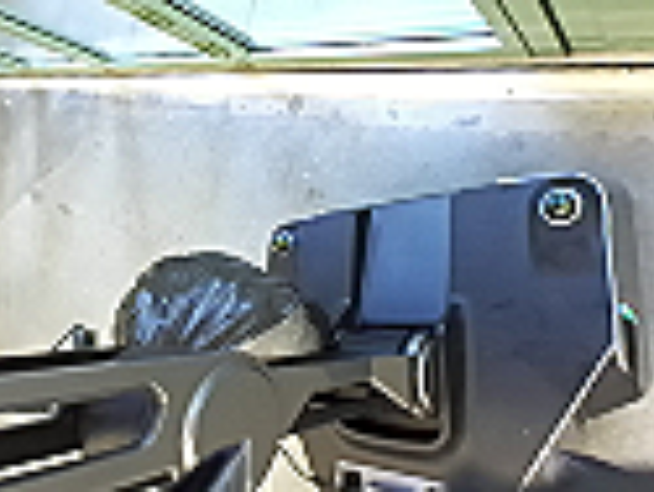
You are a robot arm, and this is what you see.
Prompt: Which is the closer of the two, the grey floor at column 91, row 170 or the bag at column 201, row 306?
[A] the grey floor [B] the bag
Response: [B]

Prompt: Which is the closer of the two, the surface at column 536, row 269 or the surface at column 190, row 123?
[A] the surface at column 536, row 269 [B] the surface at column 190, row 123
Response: [A]

